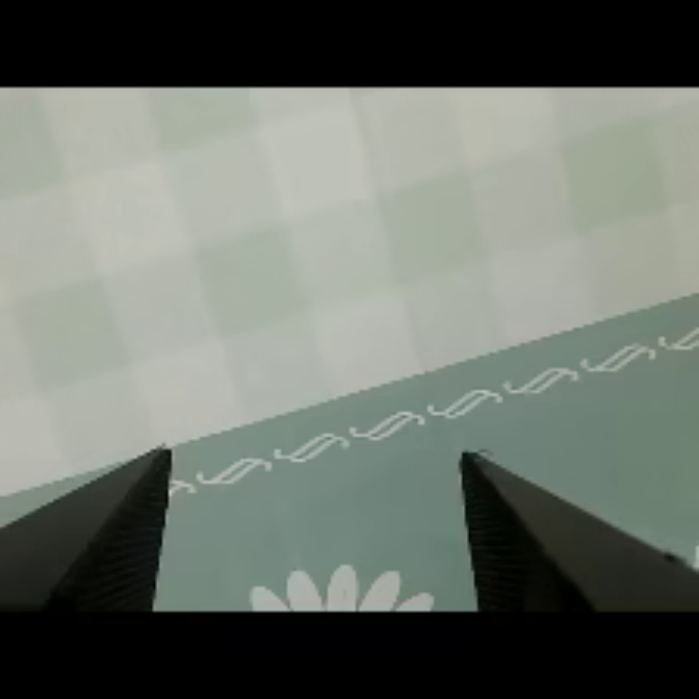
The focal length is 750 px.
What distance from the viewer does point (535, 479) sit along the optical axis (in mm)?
334

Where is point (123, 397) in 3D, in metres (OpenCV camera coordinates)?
(-0.085, 0.015, 0.316)

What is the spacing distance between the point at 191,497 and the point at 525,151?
0.665ft

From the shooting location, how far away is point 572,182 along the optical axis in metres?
0.31

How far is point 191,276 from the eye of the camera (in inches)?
12.13

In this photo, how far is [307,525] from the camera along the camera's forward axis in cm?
33.1

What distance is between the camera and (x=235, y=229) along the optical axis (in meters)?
0.31

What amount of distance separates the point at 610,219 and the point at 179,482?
214 mm

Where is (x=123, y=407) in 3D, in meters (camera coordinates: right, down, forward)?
(-0.085, 0.019, 0.317)

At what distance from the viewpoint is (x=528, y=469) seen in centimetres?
33.3

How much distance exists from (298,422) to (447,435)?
0.07 meters

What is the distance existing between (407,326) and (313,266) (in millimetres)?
47

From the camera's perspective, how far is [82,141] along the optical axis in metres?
0.30

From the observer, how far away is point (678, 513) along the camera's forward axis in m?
0.34

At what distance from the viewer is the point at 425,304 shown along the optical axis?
317 mm

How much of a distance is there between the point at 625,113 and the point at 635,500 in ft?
0.55

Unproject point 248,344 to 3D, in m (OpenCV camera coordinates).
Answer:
(-0.033, -0.007, 0.315)
